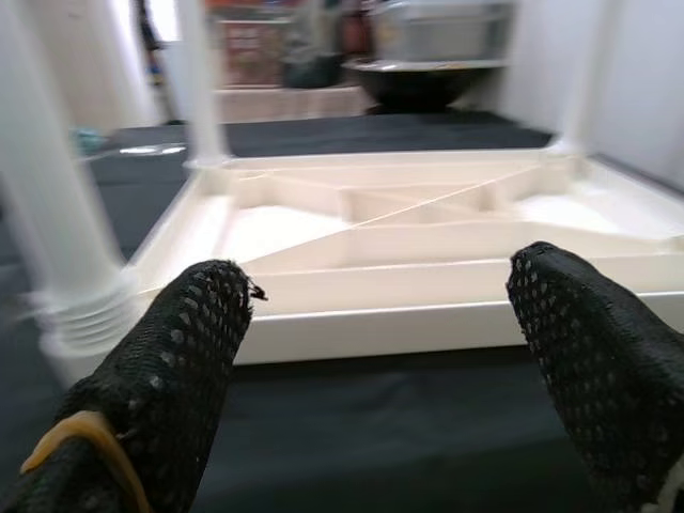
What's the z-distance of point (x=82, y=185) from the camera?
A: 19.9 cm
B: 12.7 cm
A
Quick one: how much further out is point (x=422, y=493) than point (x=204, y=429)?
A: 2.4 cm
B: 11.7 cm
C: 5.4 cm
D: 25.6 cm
B
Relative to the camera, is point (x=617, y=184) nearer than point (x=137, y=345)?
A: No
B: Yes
A
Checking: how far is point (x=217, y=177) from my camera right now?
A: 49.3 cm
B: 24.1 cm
A
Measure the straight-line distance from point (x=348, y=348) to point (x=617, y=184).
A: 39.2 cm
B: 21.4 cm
A
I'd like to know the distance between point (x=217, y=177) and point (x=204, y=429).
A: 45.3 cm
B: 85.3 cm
A
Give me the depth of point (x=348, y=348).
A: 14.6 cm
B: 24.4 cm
B
